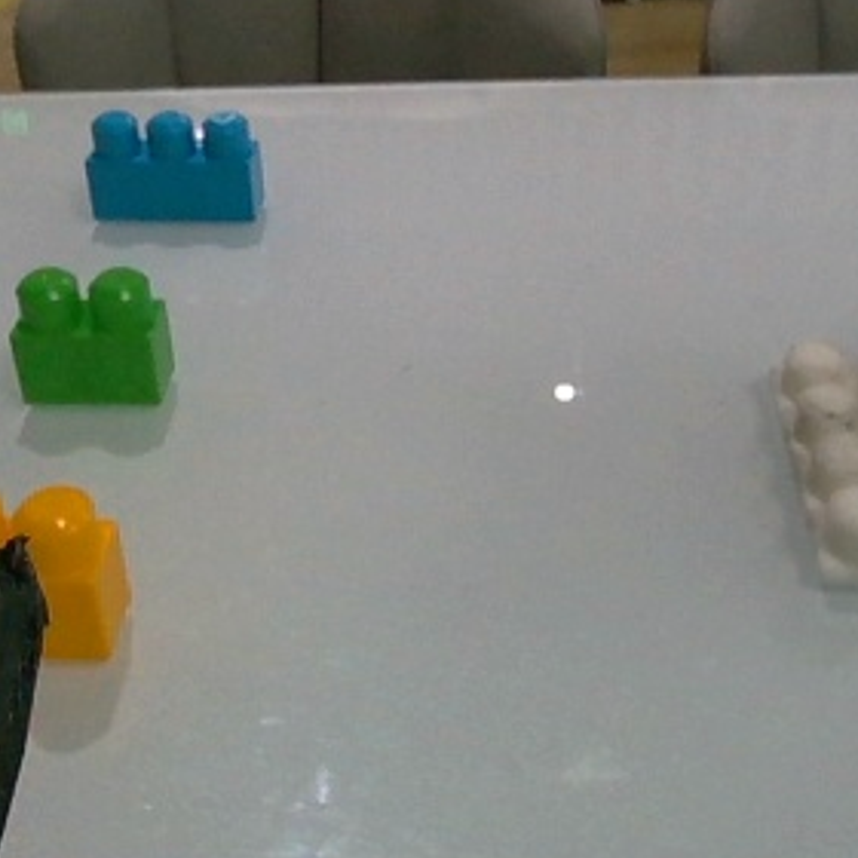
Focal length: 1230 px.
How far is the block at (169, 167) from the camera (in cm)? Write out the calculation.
Physical size ≈ 10.1 cm
Edge pixels: (87, 167), (258, 167)
Size in the image = 258 − 87 = 171 px
Depth = focal length × physical size ÷ size in the image = 1230 × 10.1 ÷ 171 = 72.6 cm
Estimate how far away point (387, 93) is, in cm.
89.7
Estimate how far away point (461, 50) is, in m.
1.03
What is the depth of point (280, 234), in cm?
70.6
